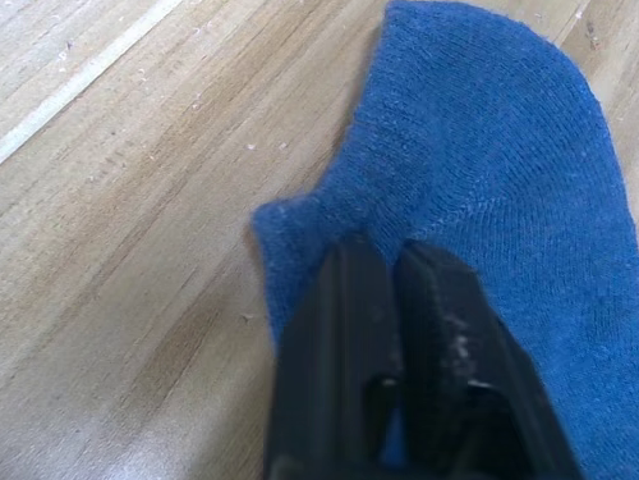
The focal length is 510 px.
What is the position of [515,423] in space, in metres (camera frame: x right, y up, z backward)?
(0.024, -0.022, -0.060)

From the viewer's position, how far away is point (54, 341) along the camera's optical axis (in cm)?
10.5

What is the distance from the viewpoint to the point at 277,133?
12.3cm

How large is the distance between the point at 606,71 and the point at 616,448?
0.351 ft

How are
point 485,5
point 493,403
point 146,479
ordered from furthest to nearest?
point 485,5
point 146,479
point 493,403

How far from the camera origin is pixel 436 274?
7.7 centimetres

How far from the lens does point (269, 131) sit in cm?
12.3

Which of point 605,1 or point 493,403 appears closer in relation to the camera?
point 493,403

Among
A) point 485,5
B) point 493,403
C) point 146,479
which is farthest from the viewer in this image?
point 485,5

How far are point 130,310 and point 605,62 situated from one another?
0.493 feet

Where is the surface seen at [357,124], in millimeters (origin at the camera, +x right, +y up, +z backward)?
(8, 24, -106)

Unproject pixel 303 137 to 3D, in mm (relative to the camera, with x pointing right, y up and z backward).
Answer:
(-4, 25, -123)

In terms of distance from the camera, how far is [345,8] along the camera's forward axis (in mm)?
136

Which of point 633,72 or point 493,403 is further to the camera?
point 633,72

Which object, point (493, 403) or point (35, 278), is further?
point (35, 278)

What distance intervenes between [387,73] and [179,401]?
82 millimetres

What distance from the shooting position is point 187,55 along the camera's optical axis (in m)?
0.127

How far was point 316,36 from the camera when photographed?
0.434 ft

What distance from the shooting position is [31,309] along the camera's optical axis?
10.6 cm

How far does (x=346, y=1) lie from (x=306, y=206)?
7.2 cm

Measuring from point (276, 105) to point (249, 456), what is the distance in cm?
8.0

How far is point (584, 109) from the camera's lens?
112mm

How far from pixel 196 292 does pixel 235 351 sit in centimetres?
1.5
